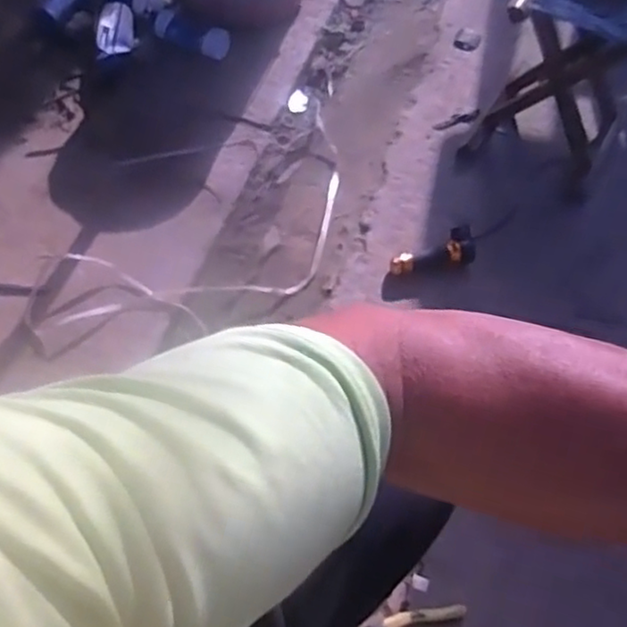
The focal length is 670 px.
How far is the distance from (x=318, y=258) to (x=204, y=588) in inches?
39.20

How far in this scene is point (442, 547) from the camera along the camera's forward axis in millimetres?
868

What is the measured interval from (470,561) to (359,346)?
2.286ft

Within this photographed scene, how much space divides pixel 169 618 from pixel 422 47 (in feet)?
5.068

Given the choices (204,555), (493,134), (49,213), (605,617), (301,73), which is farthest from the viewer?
(301,73)

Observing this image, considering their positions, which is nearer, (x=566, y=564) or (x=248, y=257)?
(x=566, y=564)

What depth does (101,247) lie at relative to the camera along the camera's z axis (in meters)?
1.153

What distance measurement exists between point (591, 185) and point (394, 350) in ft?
3.941

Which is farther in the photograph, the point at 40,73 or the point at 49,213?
the point at 40,73

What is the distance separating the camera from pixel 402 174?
128.8 cm

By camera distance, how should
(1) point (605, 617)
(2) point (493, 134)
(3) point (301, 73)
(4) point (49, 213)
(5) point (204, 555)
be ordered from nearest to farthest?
(5) point (204, 555), (1) point (605, 617), (4) point (49, 213), (2) point (493, 134), (3) point (301, 73)

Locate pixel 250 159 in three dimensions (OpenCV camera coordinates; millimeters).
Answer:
(-127, -297, 1320)

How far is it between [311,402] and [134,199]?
1.065 metres

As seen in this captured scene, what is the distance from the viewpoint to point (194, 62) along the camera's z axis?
1445 mm

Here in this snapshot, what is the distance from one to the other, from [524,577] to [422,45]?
45.59 inches

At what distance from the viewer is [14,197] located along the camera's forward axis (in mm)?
1140

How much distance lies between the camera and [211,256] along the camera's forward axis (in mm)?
1202

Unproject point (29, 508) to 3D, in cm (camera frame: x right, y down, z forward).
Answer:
(-6.8, 4.7, 15.3)

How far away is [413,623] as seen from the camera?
0.834 m

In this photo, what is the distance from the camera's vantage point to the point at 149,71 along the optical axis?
1.409 metres

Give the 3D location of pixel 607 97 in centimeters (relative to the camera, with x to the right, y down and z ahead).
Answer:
(57.5, -42.1, 139.2)

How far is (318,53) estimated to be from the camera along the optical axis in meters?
1.491

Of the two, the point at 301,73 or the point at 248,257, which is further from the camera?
the point at 301,73
